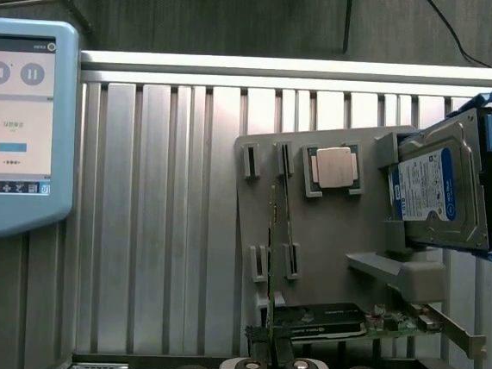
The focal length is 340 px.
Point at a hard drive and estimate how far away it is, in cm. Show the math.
Position in the image: (449, 183)
Endpoints: (444, 120), (456, 248)
Apparent size = sqrt((456 - 444)^2 + (248 - 120)^2) = 129 px
True size ≈ 10.3 cm
Distance from the camera = focal length * true size / apparent size = 340 * 10.3 / 129 = 27.1 cm
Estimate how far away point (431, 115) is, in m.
0.392
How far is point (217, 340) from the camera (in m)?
0.375
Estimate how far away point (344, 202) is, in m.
0.378
